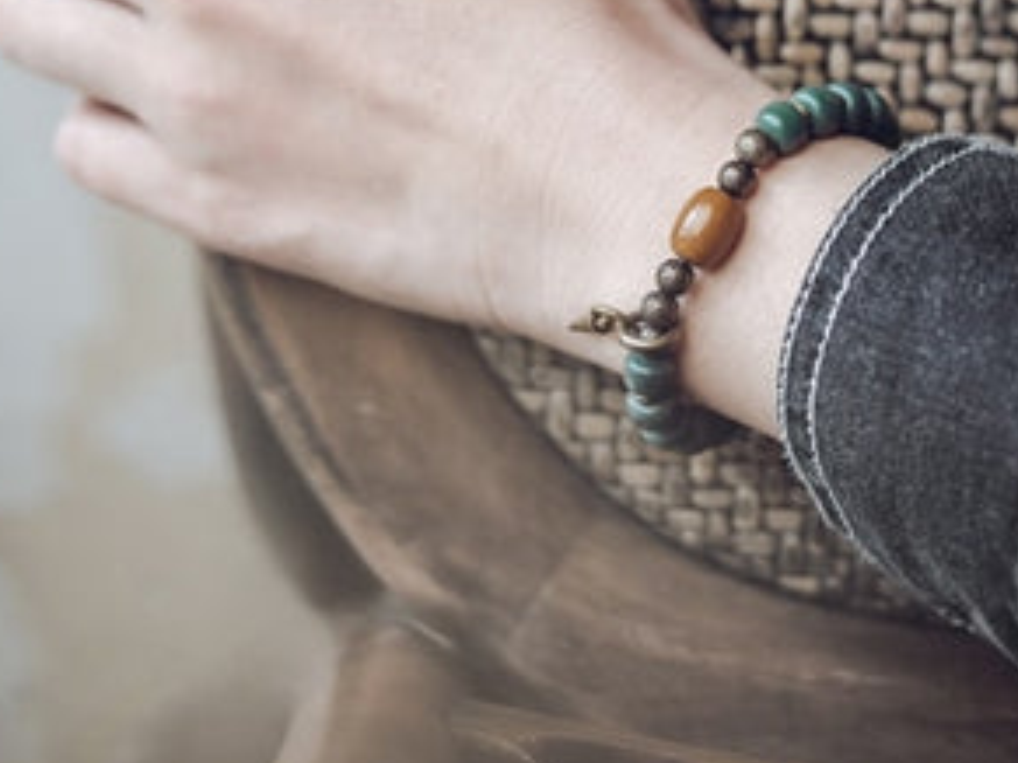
* **the beaded bracelet @ (715, 246) z distance from camera:** 15.7 inches
